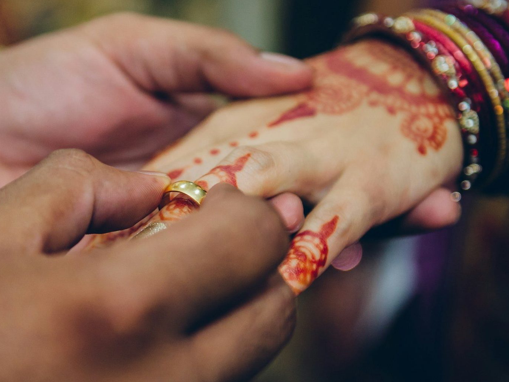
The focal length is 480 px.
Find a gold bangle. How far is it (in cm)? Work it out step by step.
Location: (483, 77)
Edges: (420, 11), (503, 165)
Size in pixels = √((503 - 420)² + (165 - 11)²) = 175 px
Actual size ≈ 6.0 cm
Depth = focal length × actual size / size in pixels = 480 × 6.0 / 175 = 16.5 cm
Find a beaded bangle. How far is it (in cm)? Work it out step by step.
Location: (438, 68)
Edges: (371, 13), (481, 171)
Size in pixels = √((481 - 371)² + (171 - 13)²) = 193 px
Actual size ≈ 6.7 cm
Depth = focal length × actual size / size in pixels = 480 × 6.7 / 193 = 16.7 cm
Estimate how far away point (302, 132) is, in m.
0.164
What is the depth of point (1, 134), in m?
0.203
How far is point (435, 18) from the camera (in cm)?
17.3
